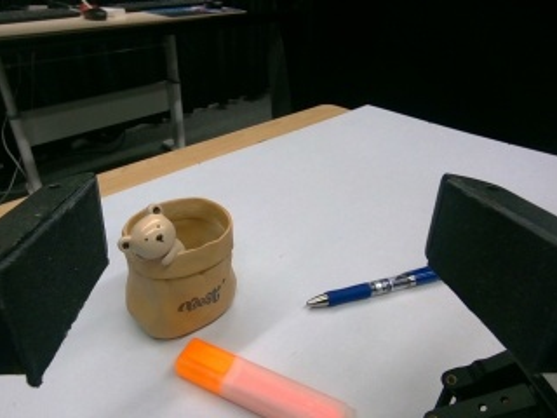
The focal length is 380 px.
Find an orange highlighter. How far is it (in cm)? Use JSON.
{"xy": [263, 387], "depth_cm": 23.4}
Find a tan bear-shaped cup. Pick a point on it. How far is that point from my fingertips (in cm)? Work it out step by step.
Where the fingertips would meet: at (273, 216), depth ~ 11.2 cm
Tan bear-shaped cup: at (181, 265), depth ~ 24.7 cm
Ahead = object depth - fingertip depth = 24.7 - 11.2 = 13.5 cm
Right of the fingertips ~ -4.8 cm
Down from the fingertips ~ 3.5 cm
Straight-line distance = sqrt(ahead**2 + right**2 + down**2) = sqrt(13.5**2 + (-4.8)**2 + 3.5**2) = 14.7 cm
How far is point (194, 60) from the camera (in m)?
2.441
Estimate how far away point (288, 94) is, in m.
1.593
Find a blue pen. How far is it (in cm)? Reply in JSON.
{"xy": [371, 288], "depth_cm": 31.1}
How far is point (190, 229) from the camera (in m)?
0.310
